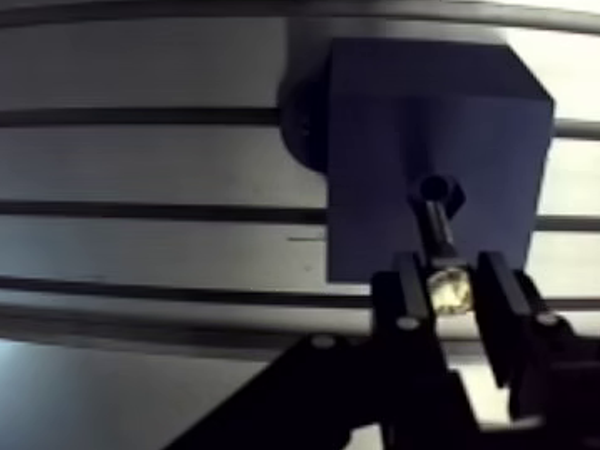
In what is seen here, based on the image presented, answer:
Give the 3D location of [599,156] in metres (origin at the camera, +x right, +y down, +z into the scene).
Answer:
(0.139, -0.032, 0.275)

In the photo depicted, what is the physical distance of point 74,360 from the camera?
0.351 meters

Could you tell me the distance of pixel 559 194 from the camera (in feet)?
0.944

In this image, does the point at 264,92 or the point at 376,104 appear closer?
the point at 376,104

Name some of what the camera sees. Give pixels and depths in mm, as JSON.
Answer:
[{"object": "blue block", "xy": [433, 129], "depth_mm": 202}, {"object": "bolt", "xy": [437, 230], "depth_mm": 188}]

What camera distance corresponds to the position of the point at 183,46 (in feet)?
0.868

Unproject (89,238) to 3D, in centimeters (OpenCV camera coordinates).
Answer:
(-10.9, 0.7, 32.1)

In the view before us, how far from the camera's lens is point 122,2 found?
0.262 meters

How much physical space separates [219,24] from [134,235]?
11.8cm

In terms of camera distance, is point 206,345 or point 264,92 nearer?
point 264,92

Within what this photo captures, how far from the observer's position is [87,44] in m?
0.266

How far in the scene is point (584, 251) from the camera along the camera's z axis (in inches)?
11.92

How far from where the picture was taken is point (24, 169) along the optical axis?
30.2 centimetres

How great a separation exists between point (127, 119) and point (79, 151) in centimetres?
2.9

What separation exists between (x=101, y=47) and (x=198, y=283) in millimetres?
130

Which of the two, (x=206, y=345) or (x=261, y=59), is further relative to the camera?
(x=206, y=345)

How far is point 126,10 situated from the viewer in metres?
0.264
